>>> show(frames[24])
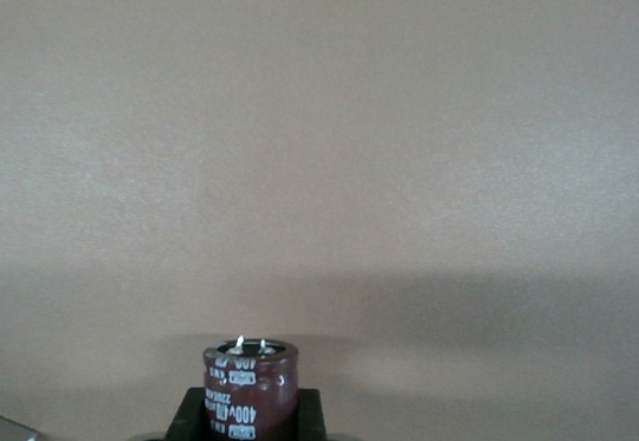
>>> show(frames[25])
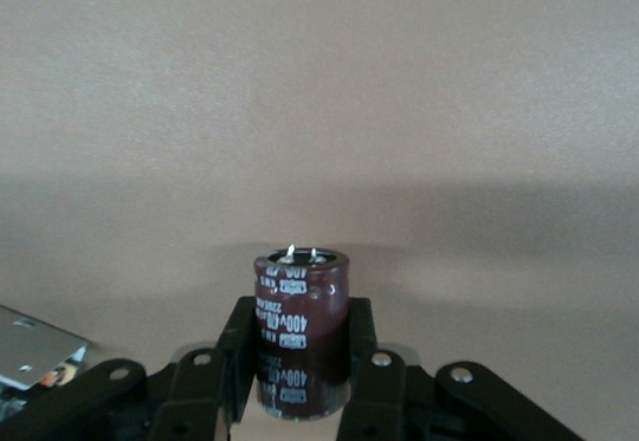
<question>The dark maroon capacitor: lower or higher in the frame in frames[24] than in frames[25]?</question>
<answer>Lower.</answer>
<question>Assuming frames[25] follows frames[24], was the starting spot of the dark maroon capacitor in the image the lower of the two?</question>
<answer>Yes.</answer>
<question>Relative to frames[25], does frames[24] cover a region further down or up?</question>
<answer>Up.</answer>
